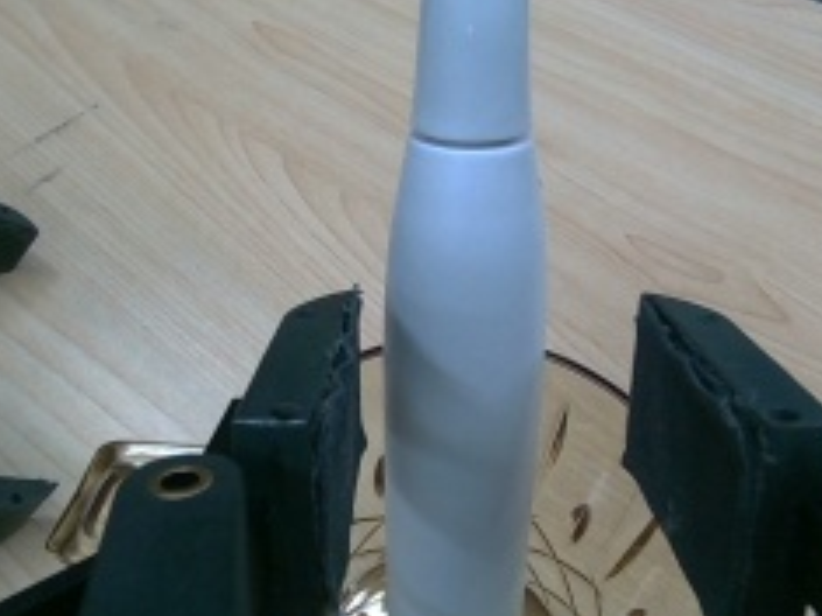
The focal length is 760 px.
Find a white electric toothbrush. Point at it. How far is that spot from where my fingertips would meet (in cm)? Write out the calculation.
Where the fingertips would meet: at (492, 348), depth ~ 11.2 cm
White electric toothbrush: at (466, 257), depth ~ 8.4 cm
Ahead = object depth - fingertip depth = 8.4 - 11.2 = -2.8 cm
Right of the fingertips ~ -0.5 cm
Down from the fingertips ~ -1.2 cm
Distance = sqrt(ahead**2 + right**2 + down**2) = sqrt((-2.8)**2 + (-0.5)**2 + (-1.2)**2) = 3.1 cm
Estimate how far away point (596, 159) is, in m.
0.296
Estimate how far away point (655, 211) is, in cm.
28.1
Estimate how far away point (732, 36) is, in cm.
34.2
